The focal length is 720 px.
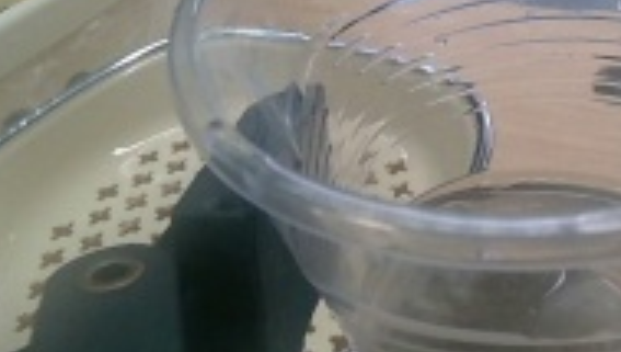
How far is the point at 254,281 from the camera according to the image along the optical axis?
0.080 metres

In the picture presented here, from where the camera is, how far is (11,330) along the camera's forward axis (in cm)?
21.4

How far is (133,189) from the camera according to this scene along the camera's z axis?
249 mm

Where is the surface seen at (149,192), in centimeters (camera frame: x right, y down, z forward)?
(-5.0, 0.4, 24.5)

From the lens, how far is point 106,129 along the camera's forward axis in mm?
259

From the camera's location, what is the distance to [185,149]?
0.853 ft

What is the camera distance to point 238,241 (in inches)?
3.10

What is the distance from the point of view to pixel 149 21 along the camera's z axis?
313 millimetres

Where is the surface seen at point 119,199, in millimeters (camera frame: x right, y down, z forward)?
(-59, 6, 246)

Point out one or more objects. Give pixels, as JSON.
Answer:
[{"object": "clear ribbed plastic cup", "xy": [543, 179]}]

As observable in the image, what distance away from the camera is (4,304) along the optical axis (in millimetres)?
221
